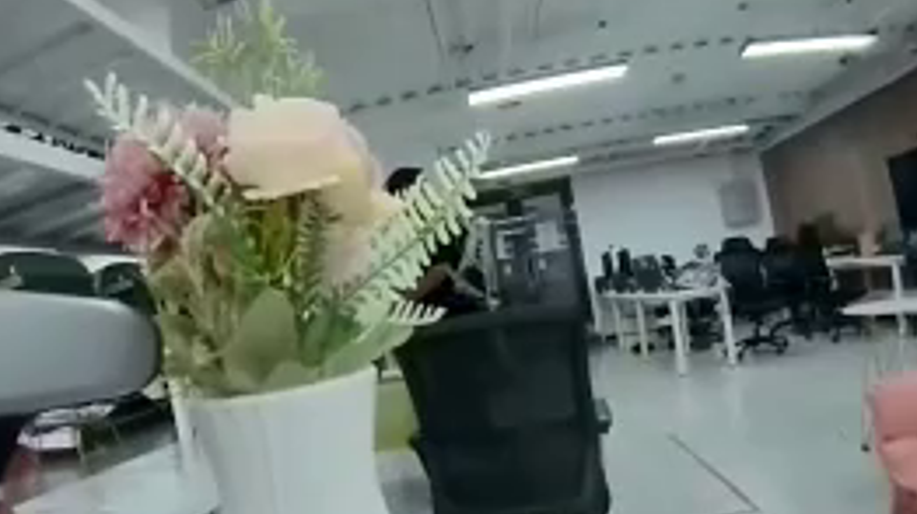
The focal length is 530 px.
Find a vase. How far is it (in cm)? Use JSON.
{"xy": [288, 470], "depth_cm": 18.0}
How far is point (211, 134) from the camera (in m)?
0.170
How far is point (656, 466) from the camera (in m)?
2.450
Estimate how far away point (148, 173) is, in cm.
16.9
